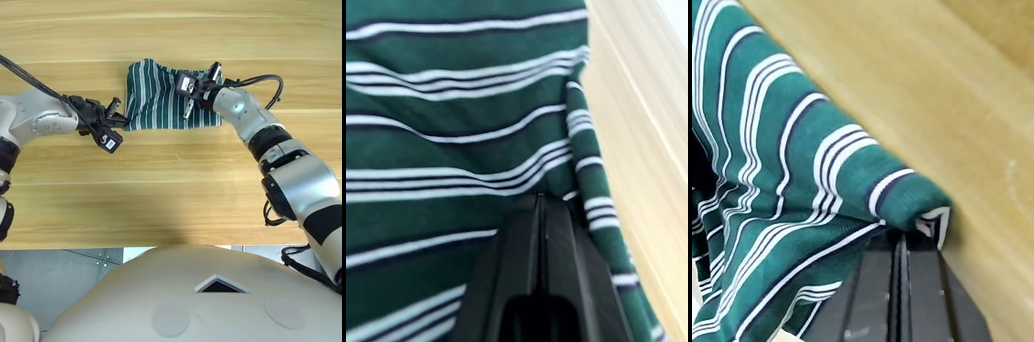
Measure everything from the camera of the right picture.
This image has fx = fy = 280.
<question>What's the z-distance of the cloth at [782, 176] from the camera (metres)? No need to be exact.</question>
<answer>Approximately 0.12 m.</answer>
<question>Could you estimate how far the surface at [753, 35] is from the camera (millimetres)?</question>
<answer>Approximately 121 mm.</answer>
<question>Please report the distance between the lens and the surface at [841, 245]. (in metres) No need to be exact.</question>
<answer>Approximately 0.10 m.</answer>
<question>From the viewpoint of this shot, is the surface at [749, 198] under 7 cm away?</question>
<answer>No.</answer>
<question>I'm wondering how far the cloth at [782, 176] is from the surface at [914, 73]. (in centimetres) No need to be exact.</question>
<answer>Approximately 7 cm.</answer>
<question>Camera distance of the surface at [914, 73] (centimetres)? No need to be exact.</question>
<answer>Approximately 8 cm.</answer>
